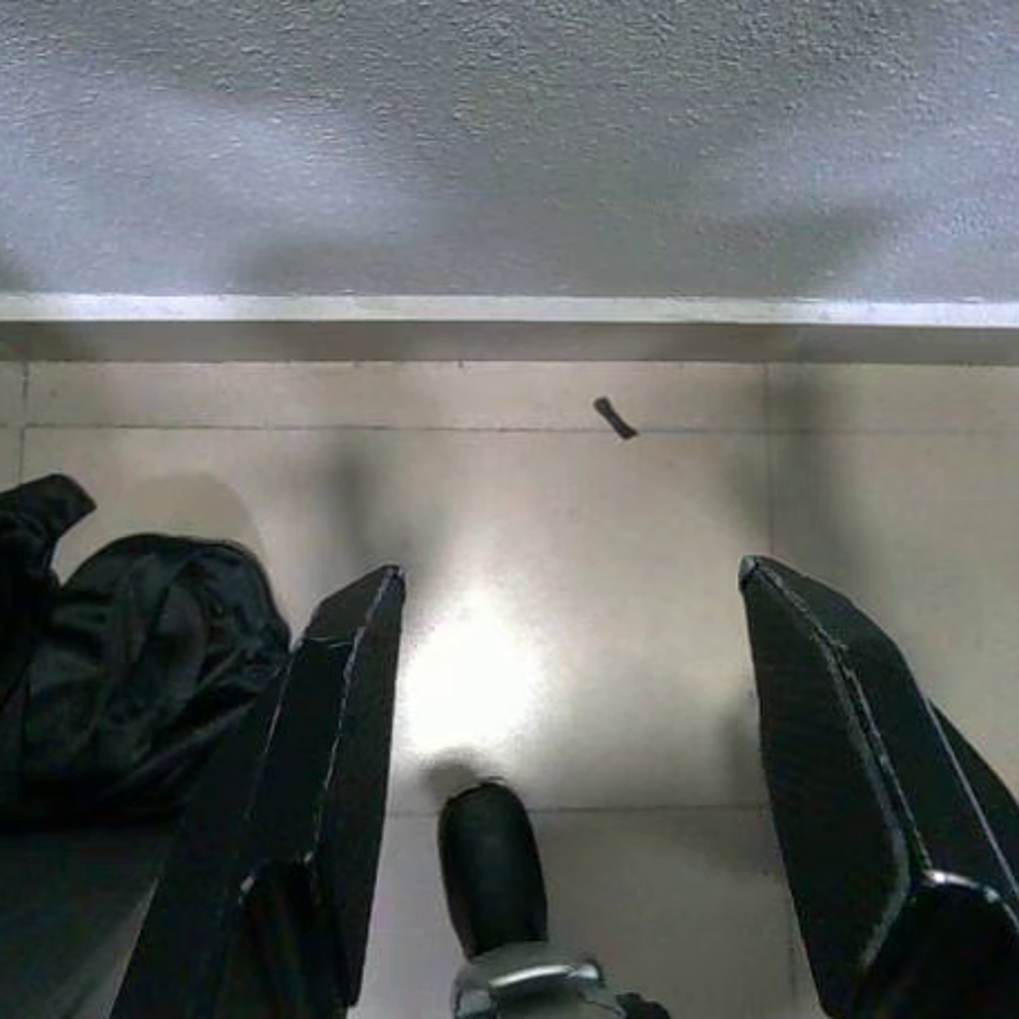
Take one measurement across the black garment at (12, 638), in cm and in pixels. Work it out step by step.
Real size ≈ 22.7 cm
Edge pixels: (7, 493), (19, 820)
Apparent size = √((19 - 7)² + (820 - 493)²) = 327 px
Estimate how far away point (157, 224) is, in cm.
48.8
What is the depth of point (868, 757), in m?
0.077
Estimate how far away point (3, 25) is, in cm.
32.0
